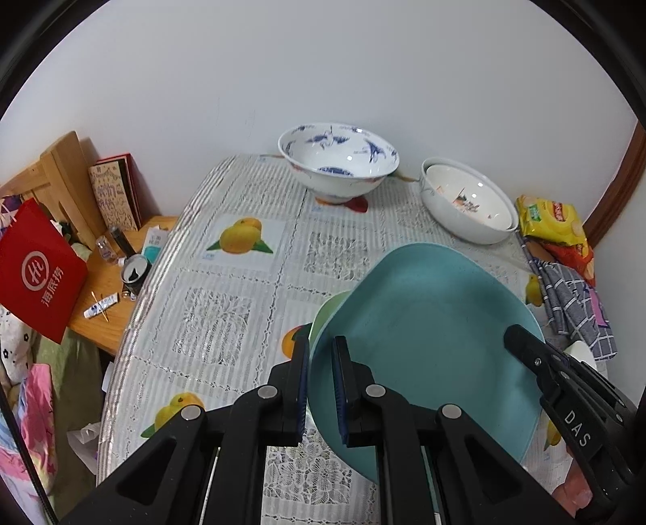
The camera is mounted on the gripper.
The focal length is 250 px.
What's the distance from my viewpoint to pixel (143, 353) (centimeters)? ~21.5 cm.
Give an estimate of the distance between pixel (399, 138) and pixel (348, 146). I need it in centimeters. ~9.9 cm.
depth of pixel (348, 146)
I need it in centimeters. ~38.8 cm.
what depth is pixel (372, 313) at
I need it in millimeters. ~139 mm.
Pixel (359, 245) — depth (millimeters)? ~324 mm.
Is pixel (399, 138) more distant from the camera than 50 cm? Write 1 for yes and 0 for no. 0
